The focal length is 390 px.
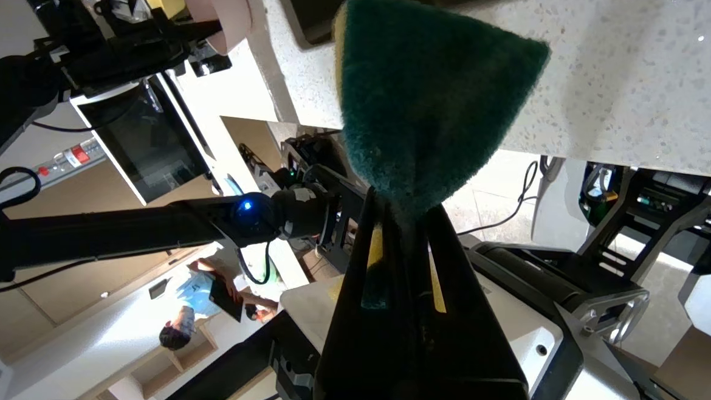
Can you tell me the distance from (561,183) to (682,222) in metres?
0.283

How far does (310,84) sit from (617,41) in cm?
36.1

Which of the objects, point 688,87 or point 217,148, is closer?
point 688,87

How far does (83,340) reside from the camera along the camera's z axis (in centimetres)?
282.0

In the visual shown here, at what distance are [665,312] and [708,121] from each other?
1.207 metres

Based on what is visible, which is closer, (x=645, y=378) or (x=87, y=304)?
(x=645, y=378)

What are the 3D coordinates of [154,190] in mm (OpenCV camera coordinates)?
(-707, -33, 1375)

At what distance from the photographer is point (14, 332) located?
9.063ft

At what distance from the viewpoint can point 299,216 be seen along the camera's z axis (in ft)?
2.099

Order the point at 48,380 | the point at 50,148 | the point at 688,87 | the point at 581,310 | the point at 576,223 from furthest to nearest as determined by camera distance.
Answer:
the point at 48,380 → the point at 50,148 → the point at 576,223 → the point at 581,310 → the point at 688,87

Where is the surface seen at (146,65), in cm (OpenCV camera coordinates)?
(-26.9, -17.2, 50.6)

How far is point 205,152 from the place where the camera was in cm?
141.7

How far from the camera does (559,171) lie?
99.6cm

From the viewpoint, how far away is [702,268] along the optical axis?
852 millimetres

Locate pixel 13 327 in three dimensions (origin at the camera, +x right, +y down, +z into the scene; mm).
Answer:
(-2413, 903, 2750)

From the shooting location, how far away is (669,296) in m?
1.058

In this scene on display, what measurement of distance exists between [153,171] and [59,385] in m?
2.363

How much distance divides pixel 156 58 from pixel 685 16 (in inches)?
21.19

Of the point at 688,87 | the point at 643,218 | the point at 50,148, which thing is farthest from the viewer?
the point at 50,148

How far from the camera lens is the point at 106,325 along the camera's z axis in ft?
9.485

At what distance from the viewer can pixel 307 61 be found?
1.530 feet

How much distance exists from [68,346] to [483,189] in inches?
120.62
